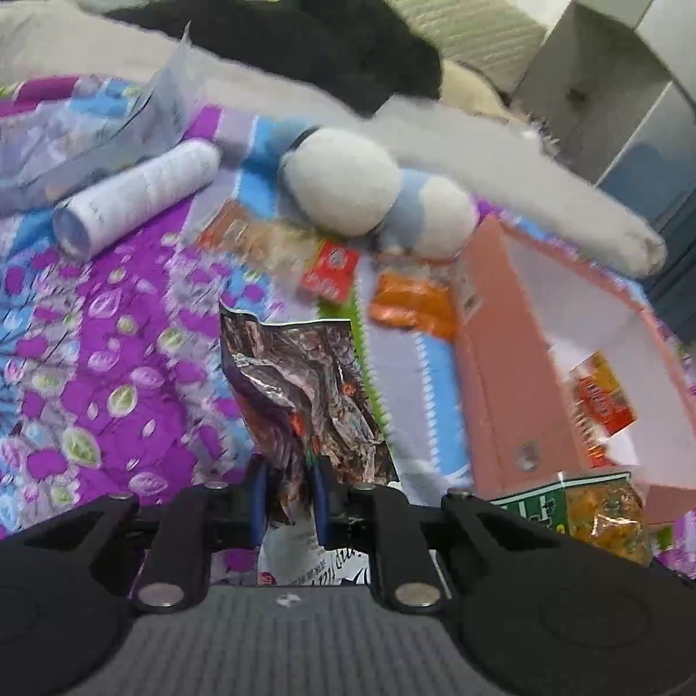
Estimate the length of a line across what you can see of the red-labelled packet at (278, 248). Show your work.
Physical size ≈ 16.1 cm
Edge pixels: (210, 219), (353, 281)
Size in the image = √((353 − 210)² + (281 − 219)²) = 156 px
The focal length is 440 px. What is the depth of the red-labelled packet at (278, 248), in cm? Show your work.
Distance from the camera = focal length × physical size ÷ size in the image = 440 × 16.1 ÷ 156 = 45.4 cm
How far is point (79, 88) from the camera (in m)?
0.436
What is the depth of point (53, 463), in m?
0.247
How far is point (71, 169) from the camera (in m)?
0.321
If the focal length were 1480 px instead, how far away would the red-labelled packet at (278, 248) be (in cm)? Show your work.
Distance from the camera = focal length × physical size ÷ size in the image = 1480 × 16.1 ÷ 156 = 152.7 cm
